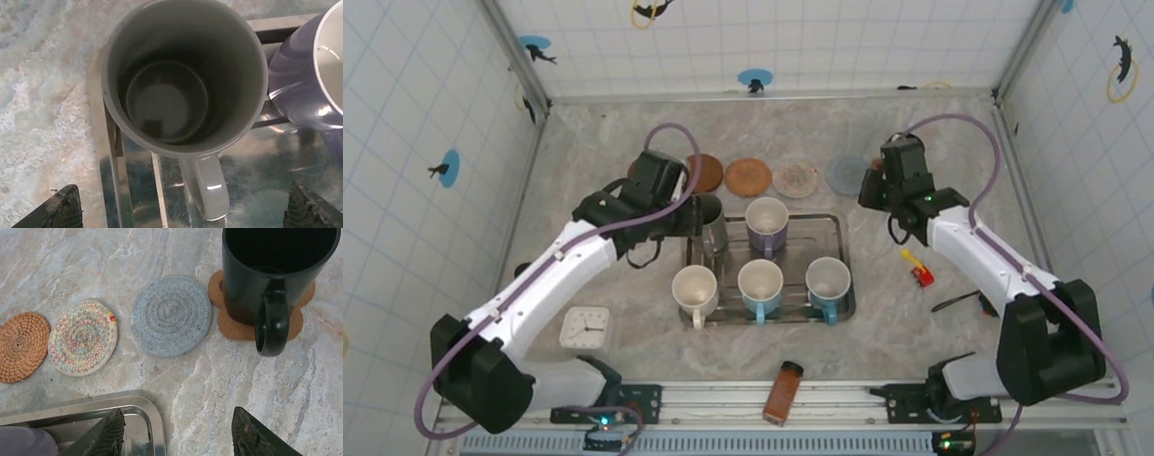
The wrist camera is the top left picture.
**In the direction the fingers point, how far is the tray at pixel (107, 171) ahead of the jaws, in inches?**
about 5 in

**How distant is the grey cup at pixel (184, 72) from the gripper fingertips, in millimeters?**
about 184 mm

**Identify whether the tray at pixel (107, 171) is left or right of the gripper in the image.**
left

